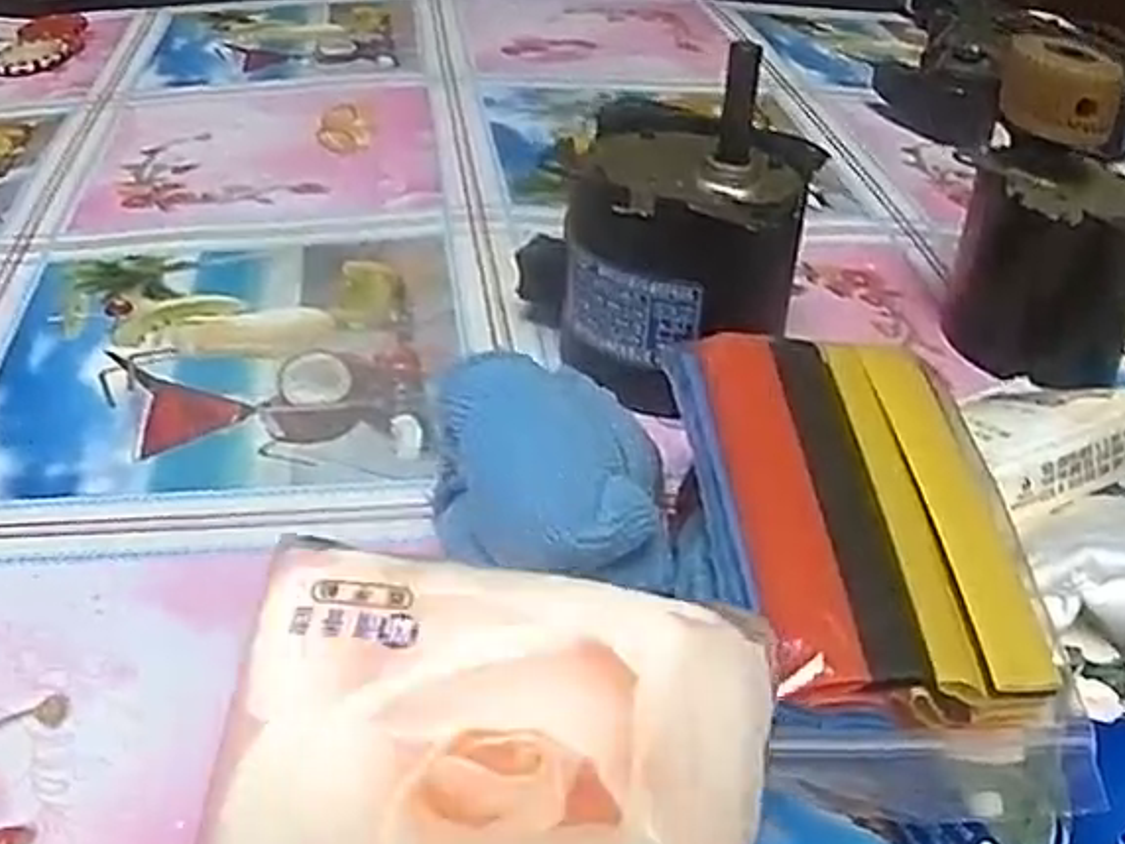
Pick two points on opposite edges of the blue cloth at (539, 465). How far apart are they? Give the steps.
True span ≈ 4.0 cm
Endpoints: (441, 450), (658, 485)
Span in pixels = √((658 − 441)² + (485 − 450)²) = 220 px
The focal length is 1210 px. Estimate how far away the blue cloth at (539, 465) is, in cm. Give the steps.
Depth = focal length × true span ÷ span in pixels = 1210 × 4.0 ÷ 220 = 22.0 cm
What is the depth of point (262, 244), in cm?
37.0
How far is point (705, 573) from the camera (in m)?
0.210
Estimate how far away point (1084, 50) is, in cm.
28.2
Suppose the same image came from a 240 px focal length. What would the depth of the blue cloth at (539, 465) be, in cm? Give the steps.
Depth = focal length × true span ÷ span in pixels = 240 × 4.0 ÷ 220 = 4.4 cm
